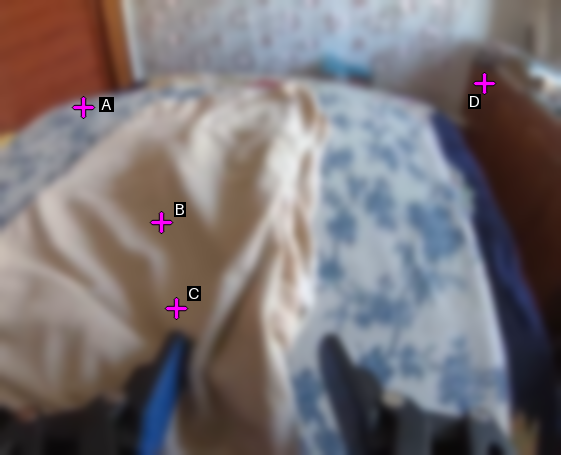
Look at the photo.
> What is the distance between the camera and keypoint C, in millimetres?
Approximately 128 mm
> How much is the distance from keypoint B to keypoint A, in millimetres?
Approximately 450 mm
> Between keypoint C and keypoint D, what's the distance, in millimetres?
Approximately 2098 mm
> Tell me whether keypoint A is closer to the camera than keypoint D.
Yep
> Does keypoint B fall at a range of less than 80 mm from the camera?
Nope
